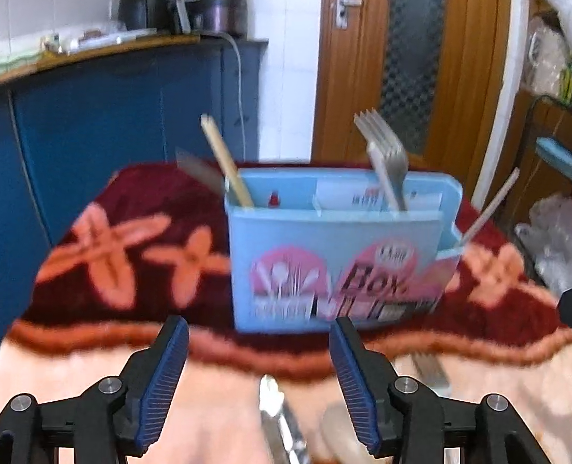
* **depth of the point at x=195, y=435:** 16.3 centimetres
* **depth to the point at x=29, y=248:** 52.9 centimetres
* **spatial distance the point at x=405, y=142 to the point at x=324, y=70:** 49.5 centimetres
